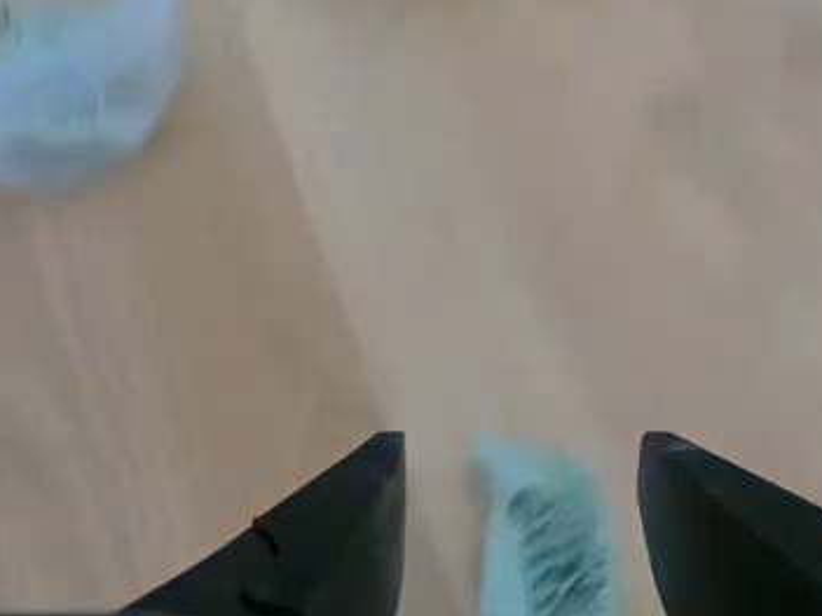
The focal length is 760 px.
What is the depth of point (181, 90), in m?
0.222
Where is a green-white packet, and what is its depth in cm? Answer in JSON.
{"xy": [542, 575], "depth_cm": 16.3}
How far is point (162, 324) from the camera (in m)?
0.188
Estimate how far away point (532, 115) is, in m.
0.223
